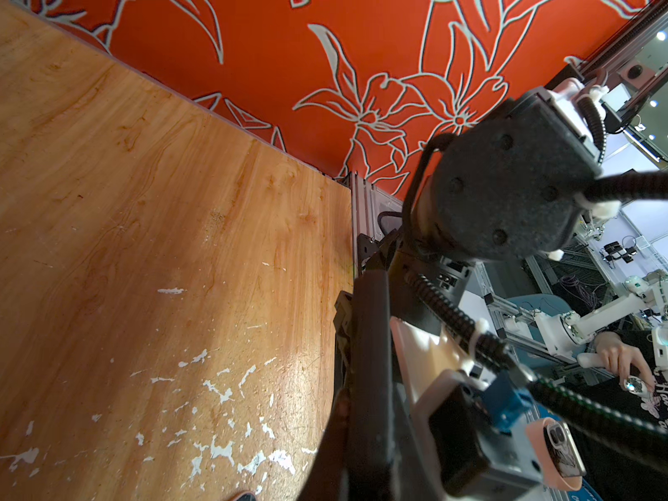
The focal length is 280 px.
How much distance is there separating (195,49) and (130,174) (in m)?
0.309

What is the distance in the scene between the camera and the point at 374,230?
712 millimetres

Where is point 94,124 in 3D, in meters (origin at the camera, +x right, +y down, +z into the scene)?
(-0.357, -0.179, 0.457)

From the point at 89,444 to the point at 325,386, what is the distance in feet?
0.861

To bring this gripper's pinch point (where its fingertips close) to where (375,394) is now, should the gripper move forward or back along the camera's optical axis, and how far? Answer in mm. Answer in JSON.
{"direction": "back", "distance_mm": 33}

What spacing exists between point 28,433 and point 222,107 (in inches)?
24.00

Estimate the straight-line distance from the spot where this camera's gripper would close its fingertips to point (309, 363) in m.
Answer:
0.369

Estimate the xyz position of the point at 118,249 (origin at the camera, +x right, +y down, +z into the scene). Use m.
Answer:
(-0.271, -0.002, 0.387)

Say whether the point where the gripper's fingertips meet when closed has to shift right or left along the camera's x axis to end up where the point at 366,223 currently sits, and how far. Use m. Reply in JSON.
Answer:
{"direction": "right", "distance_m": 0.077}

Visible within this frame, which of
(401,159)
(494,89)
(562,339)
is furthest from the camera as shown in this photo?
(562,339)

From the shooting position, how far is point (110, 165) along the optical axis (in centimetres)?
43.6

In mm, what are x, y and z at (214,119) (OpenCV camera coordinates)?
(-243, -254, 601)

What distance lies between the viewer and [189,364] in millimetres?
364

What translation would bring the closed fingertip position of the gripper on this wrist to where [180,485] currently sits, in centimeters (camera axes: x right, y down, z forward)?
(-16.3, 17.5, 21.2)

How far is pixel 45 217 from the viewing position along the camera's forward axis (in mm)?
365

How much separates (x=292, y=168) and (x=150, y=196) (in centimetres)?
29.5

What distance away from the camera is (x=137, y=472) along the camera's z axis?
0.298 meters

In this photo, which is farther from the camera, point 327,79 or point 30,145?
point 327,79

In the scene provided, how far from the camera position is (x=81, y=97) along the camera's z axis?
0.466 m

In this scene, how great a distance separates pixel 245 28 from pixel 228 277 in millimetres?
458

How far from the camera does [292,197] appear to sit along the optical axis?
2.009 feet

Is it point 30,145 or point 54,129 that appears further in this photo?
point 54,129

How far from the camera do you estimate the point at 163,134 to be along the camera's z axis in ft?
1.685

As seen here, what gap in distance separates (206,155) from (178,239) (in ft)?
0.608

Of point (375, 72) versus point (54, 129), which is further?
point (375, 72)

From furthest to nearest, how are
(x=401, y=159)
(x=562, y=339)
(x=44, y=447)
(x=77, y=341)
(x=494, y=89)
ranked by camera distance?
(x=562, y=339)
(x=401, y=159)
(x=494, y=89)
(x=77, y=341)
(x=44, y=447)

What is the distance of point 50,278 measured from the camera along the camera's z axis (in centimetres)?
33.9
